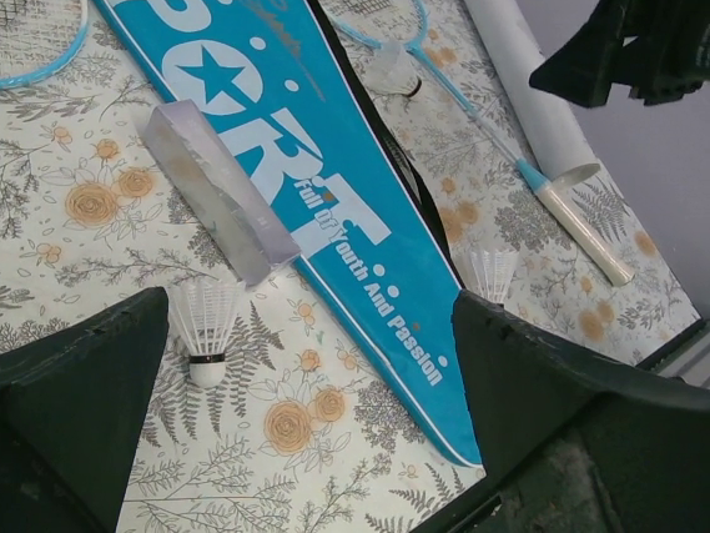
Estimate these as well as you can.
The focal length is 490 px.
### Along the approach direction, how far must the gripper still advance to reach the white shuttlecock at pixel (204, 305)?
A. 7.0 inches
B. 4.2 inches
B

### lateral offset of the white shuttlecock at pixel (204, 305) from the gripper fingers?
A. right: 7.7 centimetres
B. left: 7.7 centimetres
B

